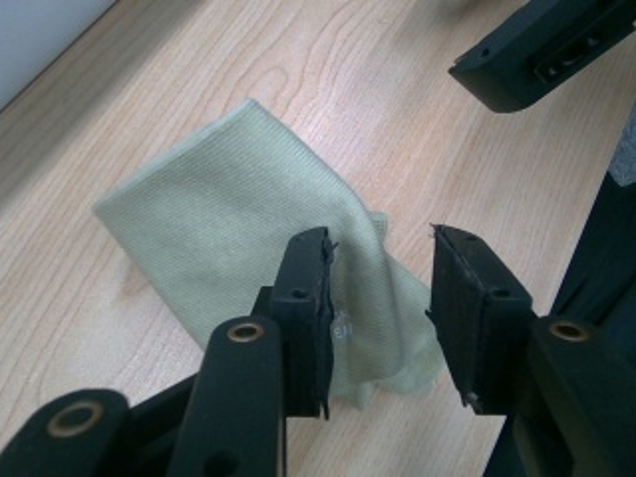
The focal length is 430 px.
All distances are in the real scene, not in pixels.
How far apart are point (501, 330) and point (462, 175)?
0.337 feet

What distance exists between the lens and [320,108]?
0.167 meters

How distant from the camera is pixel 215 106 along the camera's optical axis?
16.4 cm

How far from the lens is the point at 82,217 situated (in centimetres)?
15.0

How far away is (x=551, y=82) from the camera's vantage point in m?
0.111

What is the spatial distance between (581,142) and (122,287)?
18.2cm

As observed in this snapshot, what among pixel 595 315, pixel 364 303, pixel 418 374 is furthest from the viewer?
pixel 595 315

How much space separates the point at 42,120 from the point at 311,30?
106 millimetres

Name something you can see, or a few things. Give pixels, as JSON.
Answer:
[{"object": "pale green cloth", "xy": [245, 229]}]

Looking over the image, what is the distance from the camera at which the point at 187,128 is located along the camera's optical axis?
0.529 feet

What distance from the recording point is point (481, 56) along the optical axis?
0.113 metres

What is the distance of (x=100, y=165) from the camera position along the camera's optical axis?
156 millimetres

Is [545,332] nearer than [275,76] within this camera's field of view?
Yes

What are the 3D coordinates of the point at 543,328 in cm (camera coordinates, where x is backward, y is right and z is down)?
(-6.6, 3.6, 1.4)

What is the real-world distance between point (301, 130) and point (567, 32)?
9.1 centimetres

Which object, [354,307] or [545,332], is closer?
[545,332]

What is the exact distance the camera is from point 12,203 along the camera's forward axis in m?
0.150

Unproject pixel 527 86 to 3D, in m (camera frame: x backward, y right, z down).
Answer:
(-0.112, 0.056, -0.041)
